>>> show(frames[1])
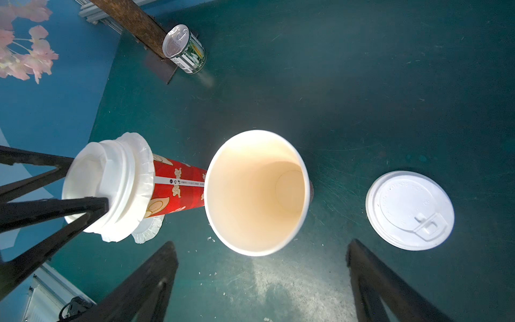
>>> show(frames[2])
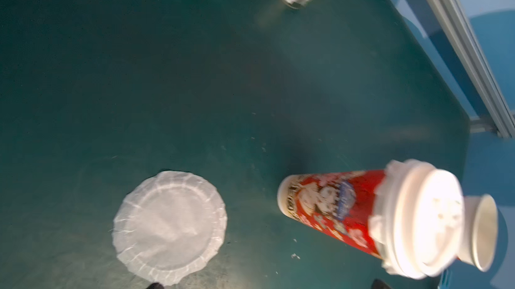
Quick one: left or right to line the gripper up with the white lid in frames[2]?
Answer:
left
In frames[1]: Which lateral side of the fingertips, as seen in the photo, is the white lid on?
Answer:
right
